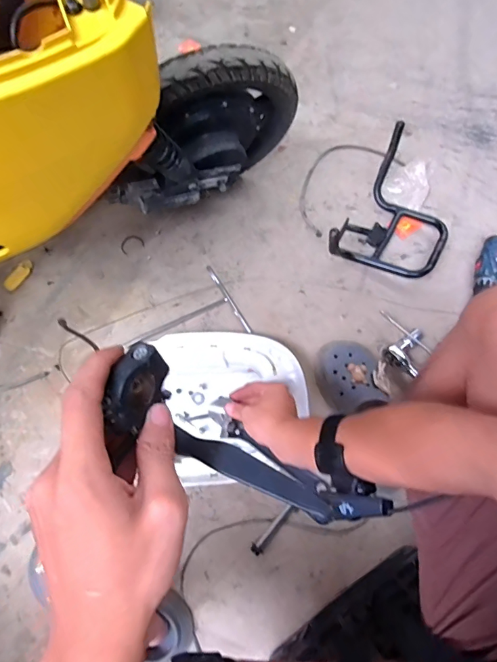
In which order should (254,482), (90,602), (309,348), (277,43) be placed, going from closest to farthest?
1. (90,602)
2. (254,482)
3. (309,348)
4. (277,43)

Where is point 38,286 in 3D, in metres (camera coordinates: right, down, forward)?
(-0.430, -0.091, 0.875)

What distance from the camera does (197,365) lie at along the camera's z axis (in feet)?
2.628

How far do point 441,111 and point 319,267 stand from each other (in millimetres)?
581

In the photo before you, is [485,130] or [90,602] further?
[485,130]

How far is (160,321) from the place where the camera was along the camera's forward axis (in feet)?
2.778

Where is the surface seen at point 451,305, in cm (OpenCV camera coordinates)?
(40.7, -5.1, 85.8)

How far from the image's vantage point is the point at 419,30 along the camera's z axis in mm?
1202

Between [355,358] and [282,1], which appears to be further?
[282,1]

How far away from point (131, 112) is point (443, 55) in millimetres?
1072

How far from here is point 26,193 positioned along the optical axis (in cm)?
61.1

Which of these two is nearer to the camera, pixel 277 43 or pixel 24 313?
pixel 24 313

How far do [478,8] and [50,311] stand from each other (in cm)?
144.5

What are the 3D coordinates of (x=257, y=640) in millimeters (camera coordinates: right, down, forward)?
(14, 463, 638)

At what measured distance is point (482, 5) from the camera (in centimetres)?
125.1

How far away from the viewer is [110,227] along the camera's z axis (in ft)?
3.034

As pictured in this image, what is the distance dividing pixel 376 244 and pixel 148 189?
0.488 metres

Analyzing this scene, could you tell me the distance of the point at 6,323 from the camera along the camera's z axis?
2.761 ft

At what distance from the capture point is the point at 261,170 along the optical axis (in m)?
1.014

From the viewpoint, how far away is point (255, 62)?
653 millimetres

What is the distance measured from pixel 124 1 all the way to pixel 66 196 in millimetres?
330

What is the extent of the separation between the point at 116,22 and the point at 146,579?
44.0cm

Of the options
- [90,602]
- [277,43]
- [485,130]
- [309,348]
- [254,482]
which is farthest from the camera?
[277,43]
